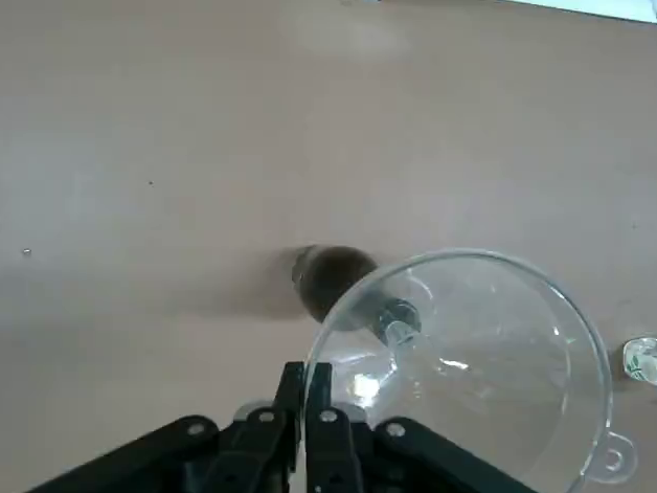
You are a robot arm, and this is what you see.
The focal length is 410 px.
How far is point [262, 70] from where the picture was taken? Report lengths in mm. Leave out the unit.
519
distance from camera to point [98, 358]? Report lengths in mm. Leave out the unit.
492
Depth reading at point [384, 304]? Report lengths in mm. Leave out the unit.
160
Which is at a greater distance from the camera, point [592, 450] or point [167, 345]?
point [167, 345]
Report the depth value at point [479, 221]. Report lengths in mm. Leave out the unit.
570
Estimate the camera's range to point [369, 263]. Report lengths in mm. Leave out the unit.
367
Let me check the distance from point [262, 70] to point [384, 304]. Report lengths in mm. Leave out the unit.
448
